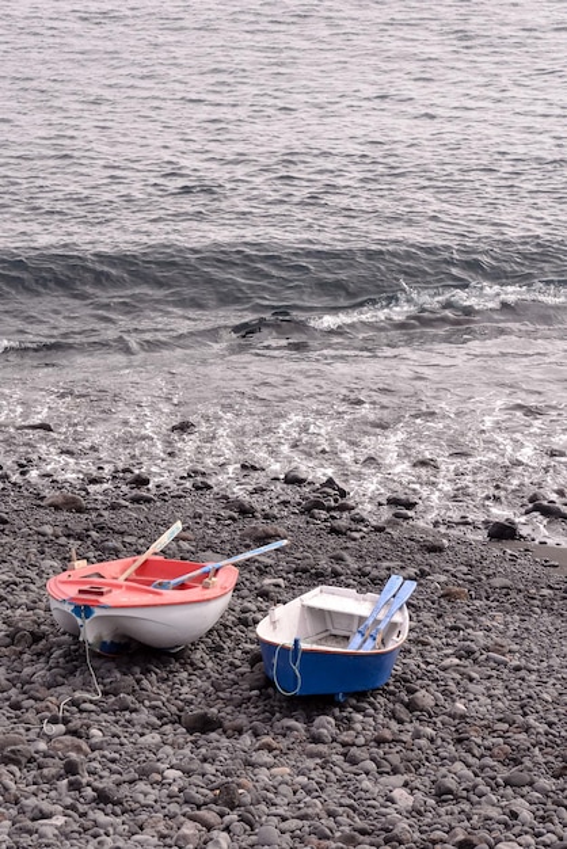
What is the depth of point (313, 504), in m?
17.625
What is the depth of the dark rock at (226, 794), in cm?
1022.7
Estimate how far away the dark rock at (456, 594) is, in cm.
1490.6
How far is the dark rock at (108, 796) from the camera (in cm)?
1014.1
